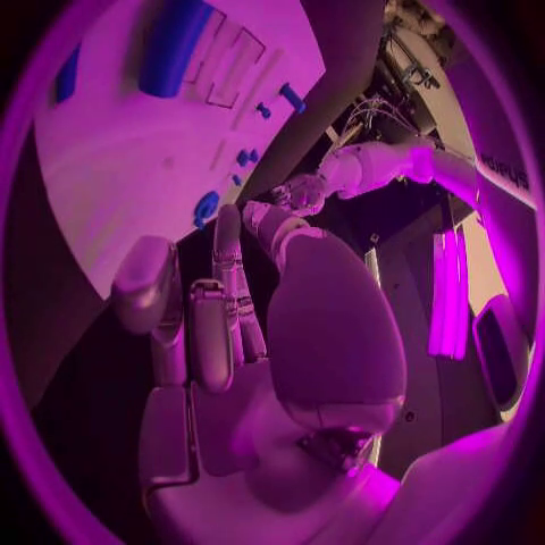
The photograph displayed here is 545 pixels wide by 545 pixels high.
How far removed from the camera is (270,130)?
0.267m

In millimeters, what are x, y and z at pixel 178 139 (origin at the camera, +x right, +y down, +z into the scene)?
(-101, -120, 130)

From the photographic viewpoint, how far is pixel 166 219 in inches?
8.95

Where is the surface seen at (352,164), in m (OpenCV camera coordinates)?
(0.215, -0.223, 0.324)

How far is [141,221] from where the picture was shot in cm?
17.2

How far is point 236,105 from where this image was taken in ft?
0.498

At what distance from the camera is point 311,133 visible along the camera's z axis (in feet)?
1.561

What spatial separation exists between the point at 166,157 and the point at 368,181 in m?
0.443

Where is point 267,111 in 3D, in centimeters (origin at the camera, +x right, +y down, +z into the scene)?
(-0.2, -18.5, 17.5)

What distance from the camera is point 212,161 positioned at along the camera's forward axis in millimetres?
215

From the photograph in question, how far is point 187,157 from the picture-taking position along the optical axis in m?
0.164

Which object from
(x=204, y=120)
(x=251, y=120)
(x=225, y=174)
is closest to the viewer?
(x=204, y=120)

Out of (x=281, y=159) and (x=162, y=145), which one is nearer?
(x=162, y=145)

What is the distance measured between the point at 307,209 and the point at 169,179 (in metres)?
0.301

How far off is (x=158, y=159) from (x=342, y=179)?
39.1 centimetres

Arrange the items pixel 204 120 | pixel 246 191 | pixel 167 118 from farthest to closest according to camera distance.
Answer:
pixel 246 191, pixel 204 120, pixel 167 118

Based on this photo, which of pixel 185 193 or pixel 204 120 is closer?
pixel 204 120

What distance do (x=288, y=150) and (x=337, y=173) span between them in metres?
0.218

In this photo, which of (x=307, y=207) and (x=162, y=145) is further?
(x=307, y=207)

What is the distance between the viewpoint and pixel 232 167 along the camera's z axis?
0.275 meters

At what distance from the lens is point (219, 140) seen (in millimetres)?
187

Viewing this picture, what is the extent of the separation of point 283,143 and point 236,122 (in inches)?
10.07

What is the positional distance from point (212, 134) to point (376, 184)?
40.2 cm
